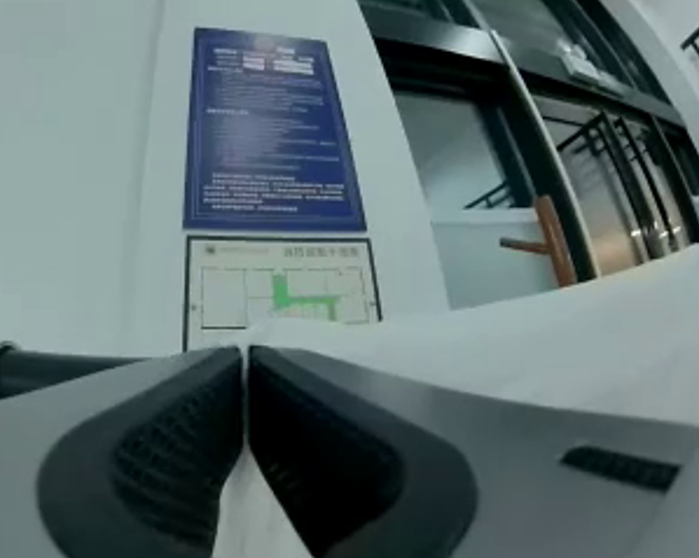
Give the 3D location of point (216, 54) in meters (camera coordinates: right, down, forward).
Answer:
(-0.243, -0.433, 0.557)

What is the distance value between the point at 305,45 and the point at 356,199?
1.241 feet

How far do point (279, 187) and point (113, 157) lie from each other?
279mm

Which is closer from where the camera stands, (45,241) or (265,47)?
(45,241)

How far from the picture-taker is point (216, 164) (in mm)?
514

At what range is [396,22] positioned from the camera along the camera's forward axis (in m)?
1.201

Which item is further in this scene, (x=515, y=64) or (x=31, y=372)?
(x=515, y=64)

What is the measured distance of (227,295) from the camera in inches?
19.20

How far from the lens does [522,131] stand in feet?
4.782

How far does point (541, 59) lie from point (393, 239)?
1.703 m

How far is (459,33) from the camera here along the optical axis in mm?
1359

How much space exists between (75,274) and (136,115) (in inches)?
11.40

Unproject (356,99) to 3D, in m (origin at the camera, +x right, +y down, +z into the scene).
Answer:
(0.029, -0.362, 0.672)

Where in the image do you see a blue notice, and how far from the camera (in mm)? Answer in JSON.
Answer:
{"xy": [272, 124], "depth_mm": 572}

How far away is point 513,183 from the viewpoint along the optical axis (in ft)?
4.906

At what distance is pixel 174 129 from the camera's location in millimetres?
495

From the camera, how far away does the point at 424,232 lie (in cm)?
66.3
